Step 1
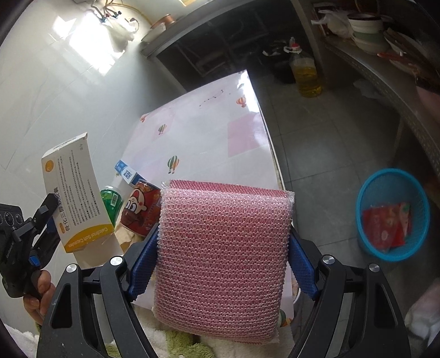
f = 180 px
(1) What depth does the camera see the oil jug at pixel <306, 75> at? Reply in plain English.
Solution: Roughly 79 cm.
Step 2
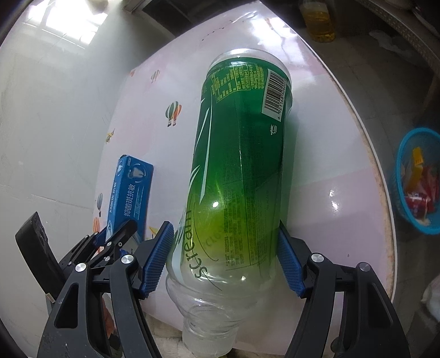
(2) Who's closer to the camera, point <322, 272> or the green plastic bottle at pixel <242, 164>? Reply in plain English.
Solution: Point <322, 272> is closest.
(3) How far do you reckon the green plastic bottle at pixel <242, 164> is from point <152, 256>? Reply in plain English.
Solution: Somewhere around 7 cm.
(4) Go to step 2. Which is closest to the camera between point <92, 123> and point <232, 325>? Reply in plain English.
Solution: point <232, 325>
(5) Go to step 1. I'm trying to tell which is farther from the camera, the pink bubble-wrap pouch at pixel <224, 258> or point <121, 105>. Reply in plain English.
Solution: That's point <121, 105>.
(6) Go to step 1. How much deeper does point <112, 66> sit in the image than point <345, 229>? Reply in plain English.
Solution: Point <112, 66> is 21 cm farther back.
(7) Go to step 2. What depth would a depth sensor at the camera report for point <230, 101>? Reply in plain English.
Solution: Close to 10 cm.
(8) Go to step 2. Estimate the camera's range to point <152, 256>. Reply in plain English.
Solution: 8 cm.
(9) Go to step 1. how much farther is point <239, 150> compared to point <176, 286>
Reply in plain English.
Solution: Point <239, 150> is 20 cm farther back.
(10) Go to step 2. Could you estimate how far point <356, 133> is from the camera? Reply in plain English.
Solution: 11 cm, roughly.
